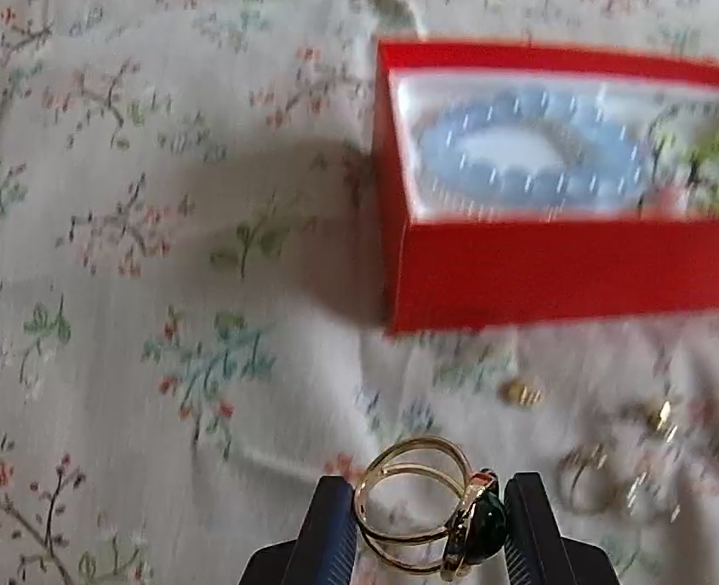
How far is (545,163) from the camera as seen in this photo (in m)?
0.21

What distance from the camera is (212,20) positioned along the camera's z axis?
313 mm

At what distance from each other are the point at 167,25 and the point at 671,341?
0.981 ft

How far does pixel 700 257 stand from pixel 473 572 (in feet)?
0.41

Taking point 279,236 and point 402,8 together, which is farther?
point 402,8

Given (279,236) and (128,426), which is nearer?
(128,426)

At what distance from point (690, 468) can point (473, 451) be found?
0.250ft

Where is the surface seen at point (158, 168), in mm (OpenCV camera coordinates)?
(-86, -53, 251)

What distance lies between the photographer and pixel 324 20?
12.10 inches

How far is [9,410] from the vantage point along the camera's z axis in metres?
0.20

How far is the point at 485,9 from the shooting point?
1.053ft

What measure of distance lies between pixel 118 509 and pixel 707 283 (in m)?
0.21

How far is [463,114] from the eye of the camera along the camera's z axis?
21.8 centimetres

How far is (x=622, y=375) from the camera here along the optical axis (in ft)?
0.66

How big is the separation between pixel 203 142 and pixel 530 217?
15.2cm

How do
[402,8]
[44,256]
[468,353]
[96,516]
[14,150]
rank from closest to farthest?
[96,516], [468,353], [44,256], [14,150], [402,8]

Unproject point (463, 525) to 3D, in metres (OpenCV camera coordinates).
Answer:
(0.018, 0.043, 0.108)

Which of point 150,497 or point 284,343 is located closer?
point 150,497

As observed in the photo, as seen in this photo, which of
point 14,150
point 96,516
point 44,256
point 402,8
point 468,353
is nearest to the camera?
point 96,516

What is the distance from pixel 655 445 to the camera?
0.19 m

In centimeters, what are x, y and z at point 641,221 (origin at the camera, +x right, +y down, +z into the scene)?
(8.3, -2.2, 17.0)

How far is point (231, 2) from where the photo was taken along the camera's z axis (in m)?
0.33

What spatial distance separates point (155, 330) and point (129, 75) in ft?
0.49
